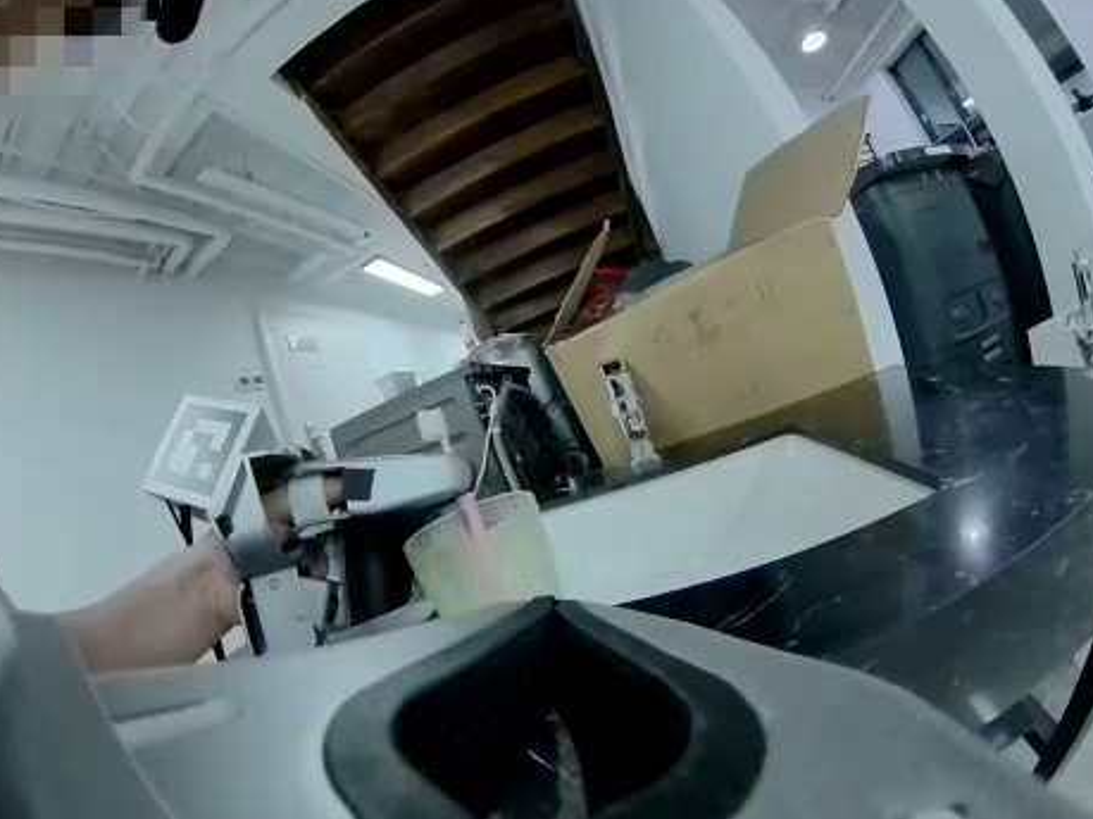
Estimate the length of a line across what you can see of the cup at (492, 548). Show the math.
Real size ≈ 6.8 cm
Edge pixels: (414, 567), (546, 536)
Size in the image = √((546 − 414)² + (567 − 536)²) = 136 px
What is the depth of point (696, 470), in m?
0.457
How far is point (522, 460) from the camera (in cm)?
97.1
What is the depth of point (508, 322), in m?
2.577
